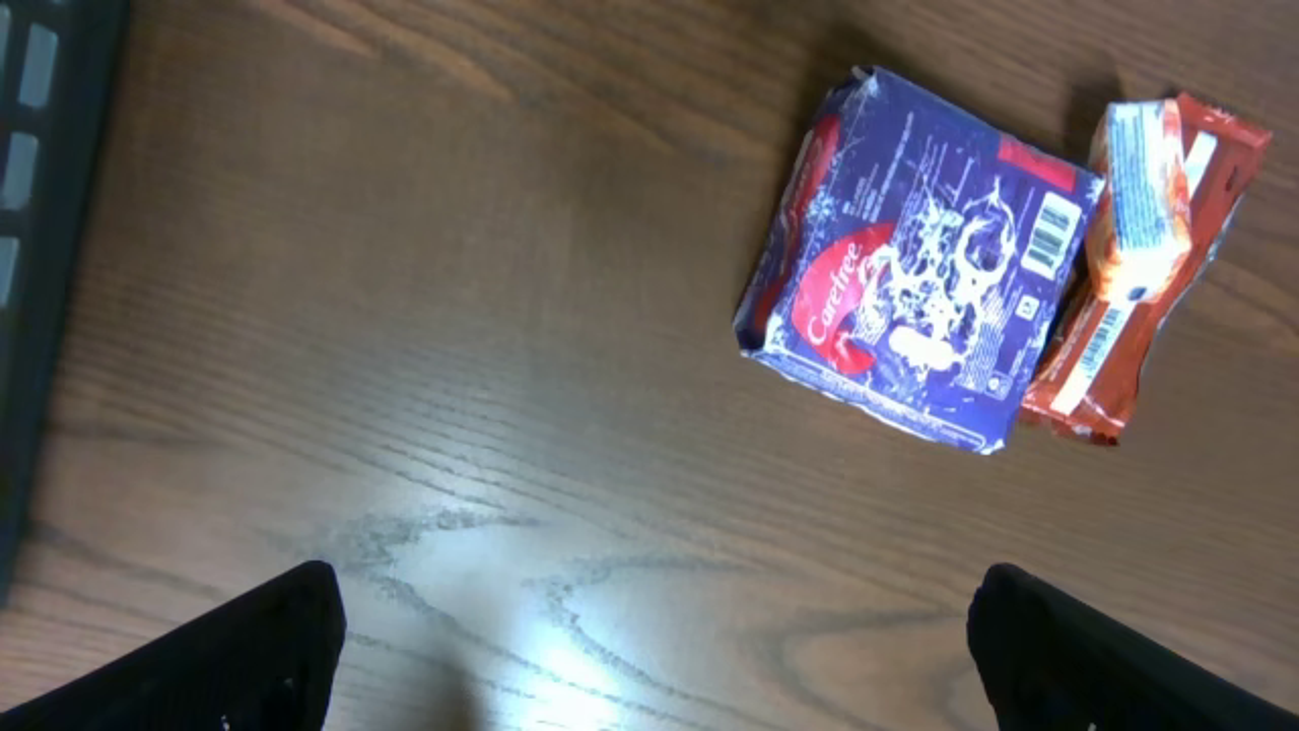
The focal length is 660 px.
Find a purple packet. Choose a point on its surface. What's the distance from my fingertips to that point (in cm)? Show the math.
Where the fingertips would meet: pixel (648, 600), depth ≈ 9.5 cm
Purple packet: pixel (900, 303), depth ≈ 25.8 cm
Forward = object depth - fingertip depth = 25.8 - 9.5 = 16.3 cm
Right of the fingertips ≈ 9.7 cm
Down from the fingertips ≈ -5.8 cm
Total distance = sqrt(forward^2 + right^2 + down^2) = sqrt(16.3^2 + 9.7^2 + (-5.8)^2) = 19.8 cm
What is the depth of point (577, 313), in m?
0.303
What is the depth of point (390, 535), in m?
0.305
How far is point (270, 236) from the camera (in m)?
0.284
